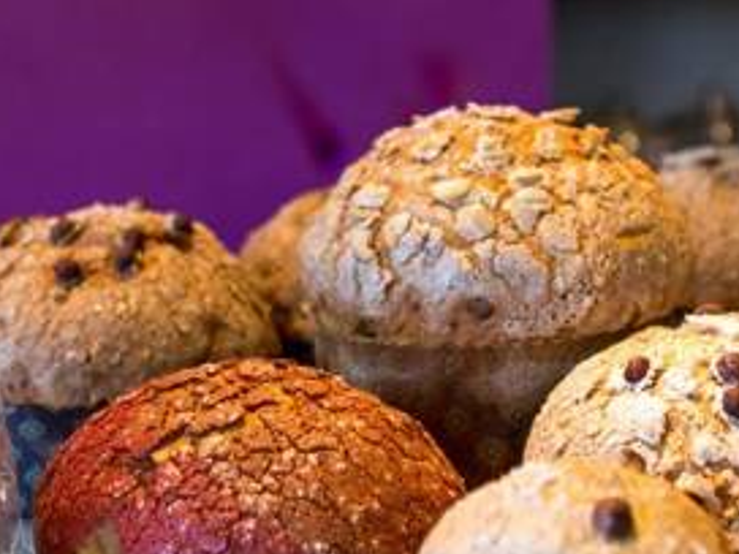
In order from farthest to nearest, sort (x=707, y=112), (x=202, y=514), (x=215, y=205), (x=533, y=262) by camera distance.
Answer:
1. (x=707, y=112)
2. (x=215, y=205)
3. (x=533, y=262)
4. (x=202, y=514)

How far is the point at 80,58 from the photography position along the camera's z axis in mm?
2984

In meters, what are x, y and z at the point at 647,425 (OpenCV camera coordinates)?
(0.15, 0.08, 1.03)

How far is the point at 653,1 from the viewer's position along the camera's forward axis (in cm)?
444

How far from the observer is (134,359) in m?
1.31

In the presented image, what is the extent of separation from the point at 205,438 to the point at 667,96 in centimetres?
357

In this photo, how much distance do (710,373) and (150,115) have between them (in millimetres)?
2101

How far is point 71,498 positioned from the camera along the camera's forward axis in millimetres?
1057

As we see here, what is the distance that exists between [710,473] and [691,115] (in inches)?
135

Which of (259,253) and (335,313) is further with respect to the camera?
(259,253)

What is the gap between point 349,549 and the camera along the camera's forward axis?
993 millimetres

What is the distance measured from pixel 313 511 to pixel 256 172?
7.19 feet

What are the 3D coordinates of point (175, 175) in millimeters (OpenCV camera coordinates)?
(-304, -161, 3105)

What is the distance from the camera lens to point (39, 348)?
4.31 ft

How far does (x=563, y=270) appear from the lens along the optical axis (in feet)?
3.99

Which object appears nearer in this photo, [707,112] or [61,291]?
[61,291]

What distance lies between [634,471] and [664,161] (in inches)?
29.7

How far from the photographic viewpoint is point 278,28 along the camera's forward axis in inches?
124

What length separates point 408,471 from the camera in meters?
1.05

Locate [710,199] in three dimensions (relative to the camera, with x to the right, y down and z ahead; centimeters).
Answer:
(26, -6, 151)

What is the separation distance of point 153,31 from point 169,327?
178cm

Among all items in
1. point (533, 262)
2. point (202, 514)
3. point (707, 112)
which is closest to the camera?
point (202, 514)
